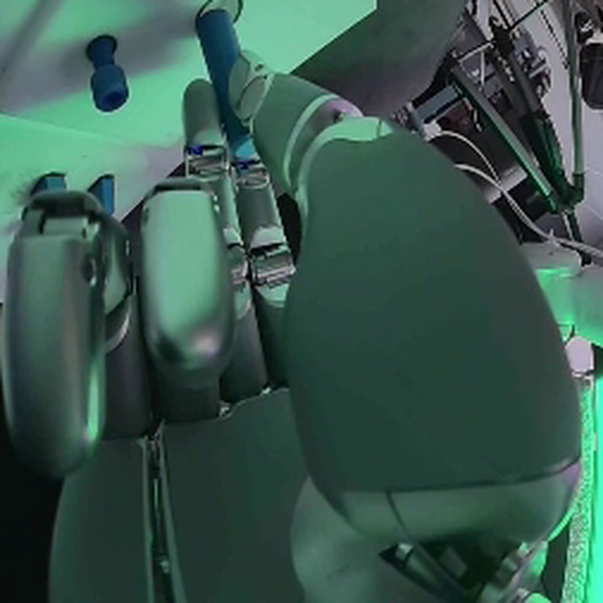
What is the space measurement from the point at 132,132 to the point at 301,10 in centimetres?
11.1

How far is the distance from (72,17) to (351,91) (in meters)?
0.305

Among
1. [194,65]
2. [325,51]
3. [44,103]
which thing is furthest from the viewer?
[325,51]

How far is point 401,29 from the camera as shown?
0.242 meters

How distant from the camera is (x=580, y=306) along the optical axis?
34.8cm

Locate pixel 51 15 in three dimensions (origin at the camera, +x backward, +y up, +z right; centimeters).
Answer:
(-6.7, 6.6, -8.4)

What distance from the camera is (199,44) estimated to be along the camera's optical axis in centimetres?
12.3

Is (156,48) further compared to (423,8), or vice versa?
(423,8)

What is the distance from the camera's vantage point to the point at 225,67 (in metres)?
0.117

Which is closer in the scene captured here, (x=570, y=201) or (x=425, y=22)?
(x=425, y=22)

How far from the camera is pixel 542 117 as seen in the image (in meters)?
0.470

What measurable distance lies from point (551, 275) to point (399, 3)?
1.220ft

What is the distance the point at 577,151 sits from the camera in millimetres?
457

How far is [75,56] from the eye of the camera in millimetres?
86

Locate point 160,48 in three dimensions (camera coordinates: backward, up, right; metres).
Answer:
(-0.111, 0.082, -0.063)

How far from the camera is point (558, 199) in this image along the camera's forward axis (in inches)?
20.27

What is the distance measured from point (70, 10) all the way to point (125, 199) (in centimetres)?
16.9

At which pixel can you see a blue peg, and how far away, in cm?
(222, 63), 11.6 cm
